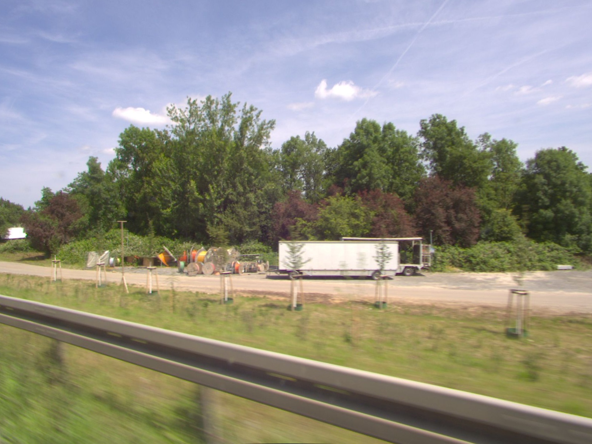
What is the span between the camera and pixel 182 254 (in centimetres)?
4195

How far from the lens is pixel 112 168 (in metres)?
66.0

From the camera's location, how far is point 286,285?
2896 centimetres

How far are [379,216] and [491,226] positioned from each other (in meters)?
14.2

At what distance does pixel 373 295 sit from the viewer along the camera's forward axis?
24.9m

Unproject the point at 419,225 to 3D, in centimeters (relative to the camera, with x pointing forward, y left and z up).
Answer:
(4039, -1348, -37)

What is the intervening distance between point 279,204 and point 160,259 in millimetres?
16190

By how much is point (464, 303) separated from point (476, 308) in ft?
3.66

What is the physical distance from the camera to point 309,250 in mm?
31713

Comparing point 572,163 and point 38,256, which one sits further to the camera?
point 38,256

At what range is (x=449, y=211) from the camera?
136 feet

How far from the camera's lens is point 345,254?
1254 inches

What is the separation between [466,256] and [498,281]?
24.4 feet

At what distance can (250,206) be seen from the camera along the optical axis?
143 feet

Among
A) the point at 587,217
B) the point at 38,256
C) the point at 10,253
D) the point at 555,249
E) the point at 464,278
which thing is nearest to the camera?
the point at 464,278

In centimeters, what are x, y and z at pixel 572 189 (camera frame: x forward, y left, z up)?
(3998, -2971, 332)

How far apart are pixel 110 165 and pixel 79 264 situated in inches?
1198

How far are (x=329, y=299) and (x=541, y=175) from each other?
33.0 m

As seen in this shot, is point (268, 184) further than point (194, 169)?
No

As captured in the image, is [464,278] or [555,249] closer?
[464,278]

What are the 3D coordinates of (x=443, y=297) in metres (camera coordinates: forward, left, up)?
(24.48, -9.82, -4.84)

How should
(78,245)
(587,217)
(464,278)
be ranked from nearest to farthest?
(464,278) < (587,217) < (78,245)

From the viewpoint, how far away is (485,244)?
4116 cm
